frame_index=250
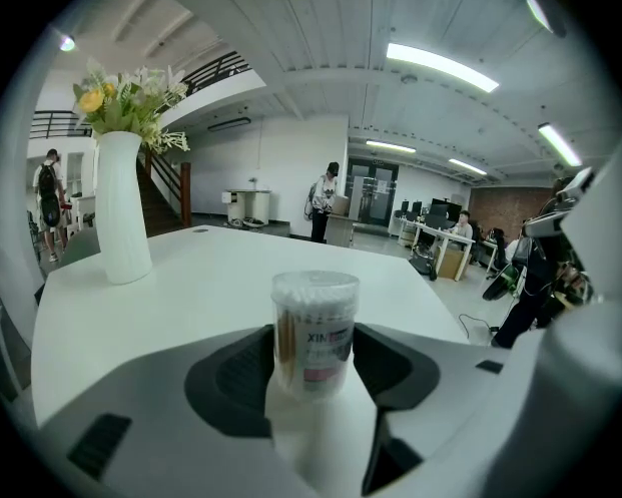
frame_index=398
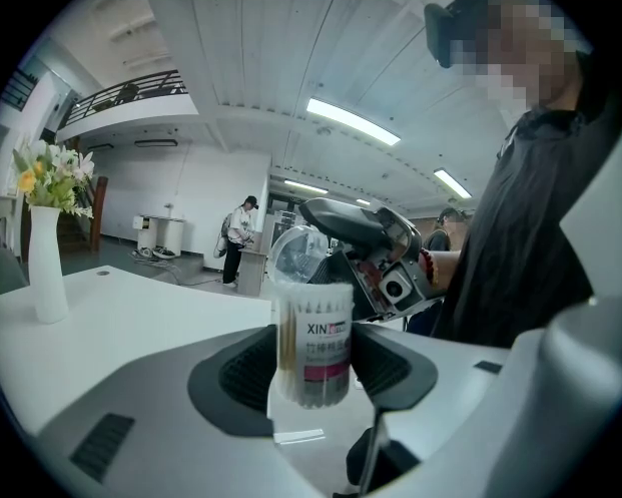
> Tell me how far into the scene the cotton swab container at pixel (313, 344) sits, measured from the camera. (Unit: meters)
0.08 m or so.
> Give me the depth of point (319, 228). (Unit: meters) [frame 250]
About 2.67 m.
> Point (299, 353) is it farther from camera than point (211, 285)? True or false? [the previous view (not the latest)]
false
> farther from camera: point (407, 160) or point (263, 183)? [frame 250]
Point (407, 160) is more distant.
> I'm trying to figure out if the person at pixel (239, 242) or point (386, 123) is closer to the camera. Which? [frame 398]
Point (386, 123) is nearer.
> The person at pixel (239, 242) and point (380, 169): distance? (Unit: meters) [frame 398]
Around 3.28 m, point to point.
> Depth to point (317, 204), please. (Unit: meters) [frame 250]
I'd say 2.51 m.
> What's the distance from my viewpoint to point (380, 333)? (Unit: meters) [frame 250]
Somewhere near 0.08 m.
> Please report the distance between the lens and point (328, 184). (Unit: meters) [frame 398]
Point (328, 184) sits about 4.33 m away.
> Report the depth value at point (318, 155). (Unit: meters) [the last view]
3.00 m from the camera.
